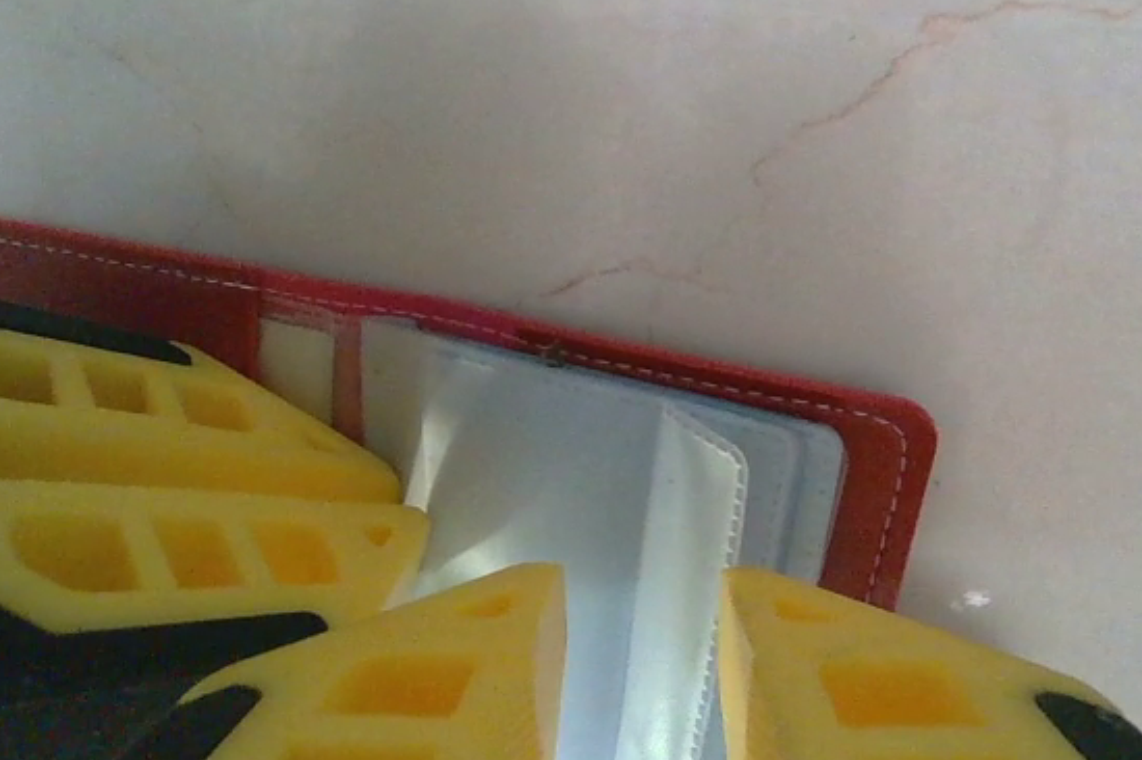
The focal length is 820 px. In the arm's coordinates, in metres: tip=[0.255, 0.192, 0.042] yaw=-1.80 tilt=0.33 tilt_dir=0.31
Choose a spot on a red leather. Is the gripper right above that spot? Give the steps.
Red leather: pixel (204, 302)
Where the gripper would land: (662, 544)
Offset right in the image ≈ -0.076 m
Offset up in the image ≈ 0.027 m
Image right, in the arm's axes = (cos(yaw), sin(yaw)) = (cos(-1.80), sin(-1.80)) = (-0.227, -0.974)
Image up, in the arm's axes = (-sin(yaw), cos(yaw)) = (0.974, -0.227)
Move = offset right × image right + offset up × image up = -0.076 × (-0.227, -0.974) + 0.027 × (0.974, -0.227) = (0.044, 0.068) m
New position = tip + move = (0.255, 0.192) + (0.044, 0.068) = (0.299, 0.260) m
Distance to move = √(0.044² + 0.068²) = 0.081 m
Lined up (within 0.02 m)? 0.081 ≥ 0.02, so no
